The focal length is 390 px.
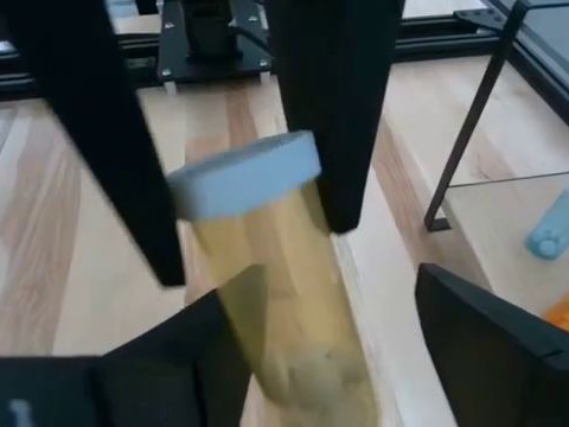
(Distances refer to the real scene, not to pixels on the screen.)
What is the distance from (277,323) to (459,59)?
0.517m

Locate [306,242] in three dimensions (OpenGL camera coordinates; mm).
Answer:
(4, -5, -64)

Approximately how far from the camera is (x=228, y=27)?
42.1 cm

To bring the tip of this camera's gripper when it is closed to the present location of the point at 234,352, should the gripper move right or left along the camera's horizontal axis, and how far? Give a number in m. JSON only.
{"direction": "left", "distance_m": 0.027}

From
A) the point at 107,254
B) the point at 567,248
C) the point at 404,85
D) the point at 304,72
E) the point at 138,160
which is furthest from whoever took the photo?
the point at 404,85

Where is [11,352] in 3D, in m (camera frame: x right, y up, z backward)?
(-0.184, -0.094, -0.266)

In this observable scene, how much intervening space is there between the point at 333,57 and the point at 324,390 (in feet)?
0.199

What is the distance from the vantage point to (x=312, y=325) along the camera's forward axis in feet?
0.225

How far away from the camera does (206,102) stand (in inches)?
17.16

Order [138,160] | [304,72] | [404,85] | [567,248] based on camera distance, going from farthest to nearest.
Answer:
1. [404,85]
2. [567,248]
3. [304,72]
4. [138,160]

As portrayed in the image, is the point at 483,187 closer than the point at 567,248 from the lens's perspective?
No

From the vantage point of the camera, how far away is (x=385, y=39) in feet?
0.200

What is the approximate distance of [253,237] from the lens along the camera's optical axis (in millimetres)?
60

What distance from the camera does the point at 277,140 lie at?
66 millimetres

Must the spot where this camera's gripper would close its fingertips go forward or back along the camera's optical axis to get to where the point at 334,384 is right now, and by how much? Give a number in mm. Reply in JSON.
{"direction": "back", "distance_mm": 36}

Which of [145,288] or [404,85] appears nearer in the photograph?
[145,288]

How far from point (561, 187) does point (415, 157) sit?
0.420 feet

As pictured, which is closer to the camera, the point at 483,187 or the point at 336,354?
the point at 336,354

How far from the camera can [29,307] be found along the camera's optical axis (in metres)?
0.286

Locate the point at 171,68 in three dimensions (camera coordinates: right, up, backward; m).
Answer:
(-0.126, 0.163, -0.436)

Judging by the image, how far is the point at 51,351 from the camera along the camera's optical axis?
0.265 metres

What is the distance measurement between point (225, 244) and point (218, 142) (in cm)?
34.5

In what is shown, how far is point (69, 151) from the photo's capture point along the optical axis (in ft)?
1.282

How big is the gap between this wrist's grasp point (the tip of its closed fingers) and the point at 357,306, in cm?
18.1

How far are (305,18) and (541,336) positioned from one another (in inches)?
2.78

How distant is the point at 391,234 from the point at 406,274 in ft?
0.128

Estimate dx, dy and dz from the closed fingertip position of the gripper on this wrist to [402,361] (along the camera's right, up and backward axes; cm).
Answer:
(6.3, -8.0, -14.4)
